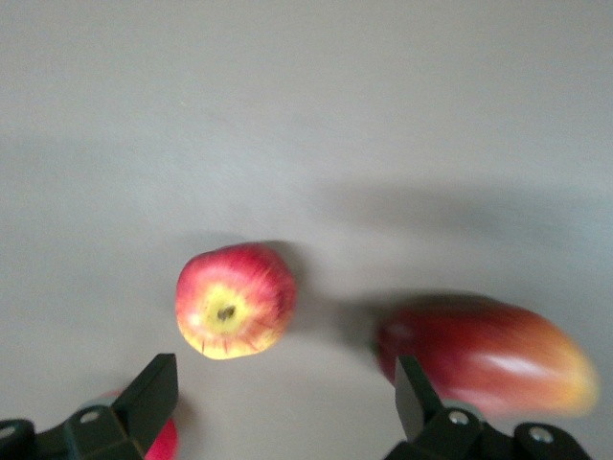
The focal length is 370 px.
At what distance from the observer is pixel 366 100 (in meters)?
0.245

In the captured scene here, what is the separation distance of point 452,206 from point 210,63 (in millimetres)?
192

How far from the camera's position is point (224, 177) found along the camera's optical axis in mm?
263

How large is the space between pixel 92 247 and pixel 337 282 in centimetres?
18.8

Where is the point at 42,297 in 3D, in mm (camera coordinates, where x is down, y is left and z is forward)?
(50, 212, 292)

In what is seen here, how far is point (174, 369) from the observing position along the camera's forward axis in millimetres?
150

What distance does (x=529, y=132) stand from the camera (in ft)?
0.769

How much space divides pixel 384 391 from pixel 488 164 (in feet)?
0.562

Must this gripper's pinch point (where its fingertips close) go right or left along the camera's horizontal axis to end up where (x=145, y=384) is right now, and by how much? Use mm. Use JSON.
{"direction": "left", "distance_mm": 45}

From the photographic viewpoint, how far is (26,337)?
0.298 m

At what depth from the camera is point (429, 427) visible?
0.101 metres

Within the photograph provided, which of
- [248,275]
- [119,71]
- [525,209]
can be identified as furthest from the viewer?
[119,71]

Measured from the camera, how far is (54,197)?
0.923 ft

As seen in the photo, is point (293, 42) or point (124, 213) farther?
point (124, 213)

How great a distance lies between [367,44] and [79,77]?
0.208 m

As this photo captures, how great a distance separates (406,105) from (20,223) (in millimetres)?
303

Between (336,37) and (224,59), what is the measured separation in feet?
0.255

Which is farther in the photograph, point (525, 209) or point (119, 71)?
point (119, 71)

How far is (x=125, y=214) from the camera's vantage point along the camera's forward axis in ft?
0.903

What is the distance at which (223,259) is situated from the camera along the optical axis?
0.677ft

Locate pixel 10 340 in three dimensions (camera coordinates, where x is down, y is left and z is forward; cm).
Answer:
(8.7, 24.5, 30.1)

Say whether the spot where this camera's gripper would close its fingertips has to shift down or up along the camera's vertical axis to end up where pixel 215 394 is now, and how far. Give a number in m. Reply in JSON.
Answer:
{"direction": "down", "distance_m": 0.060}

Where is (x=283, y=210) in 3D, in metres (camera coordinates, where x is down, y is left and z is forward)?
(-0.017, 0.018, 0.260)

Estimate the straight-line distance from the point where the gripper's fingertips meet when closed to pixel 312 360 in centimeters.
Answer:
10.9

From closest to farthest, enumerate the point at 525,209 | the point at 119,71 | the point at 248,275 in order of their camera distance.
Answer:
the point at 248,275 < the point at 525,209 < the point at 119,71

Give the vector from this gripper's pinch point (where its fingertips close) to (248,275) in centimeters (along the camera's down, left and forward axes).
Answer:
(-3.9, 2.3, 4.1)
